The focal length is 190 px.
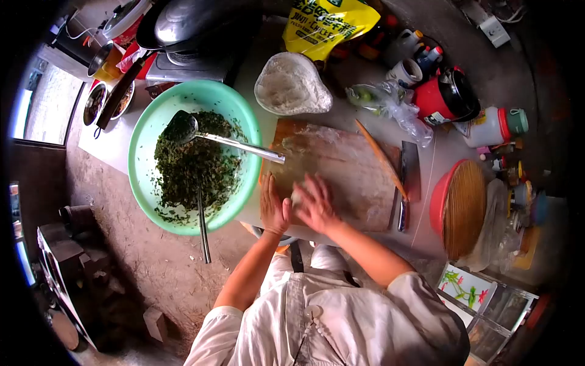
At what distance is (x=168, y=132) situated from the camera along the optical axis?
417 mm

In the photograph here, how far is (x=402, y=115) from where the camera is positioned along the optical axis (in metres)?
0.45

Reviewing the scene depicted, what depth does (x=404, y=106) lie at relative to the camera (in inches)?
17.77

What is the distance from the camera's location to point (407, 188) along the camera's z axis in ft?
1.87

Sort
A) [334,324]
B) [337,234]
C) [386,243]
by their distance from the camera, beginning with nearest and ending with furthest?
[334,324], [337,234], [386,243]

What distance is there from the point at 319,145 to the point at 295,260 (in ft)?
1.09

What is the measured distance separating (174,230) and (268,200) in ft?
0.81

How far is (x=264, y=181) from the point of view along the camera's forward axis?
0.46 metres

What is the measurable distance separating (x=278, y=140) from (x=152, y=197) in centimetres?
38.9

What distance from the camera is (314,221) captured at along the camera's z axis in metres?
0.44

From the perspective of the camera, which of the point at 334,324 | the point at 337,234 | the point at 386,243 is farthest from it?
the point at 386,243

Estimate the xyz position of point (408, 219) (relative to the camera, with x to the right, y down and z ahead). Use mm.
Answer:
(392, 141, 559)

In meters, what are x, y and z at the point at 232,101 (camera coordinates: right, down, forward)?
(-0.152, -0.182, 0.398)

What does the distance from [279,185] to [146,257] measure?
5.297 ft

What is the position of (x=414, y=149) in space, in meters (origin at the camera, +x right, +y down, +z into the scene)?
(0.429, -0.105, 0.572)

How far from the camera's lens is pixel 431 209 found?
576mm

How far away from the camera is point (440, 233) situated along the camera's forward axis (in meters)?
0.45

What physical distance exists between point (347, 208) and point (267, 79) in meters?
0.41

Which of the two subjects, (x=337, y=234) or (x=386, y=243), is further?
(x=386, y=243)

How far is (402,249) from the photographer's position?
584mm

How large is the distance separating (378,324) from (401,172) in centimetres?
51.2

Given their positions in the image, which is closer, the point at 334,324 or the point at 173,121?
the point at 334,324
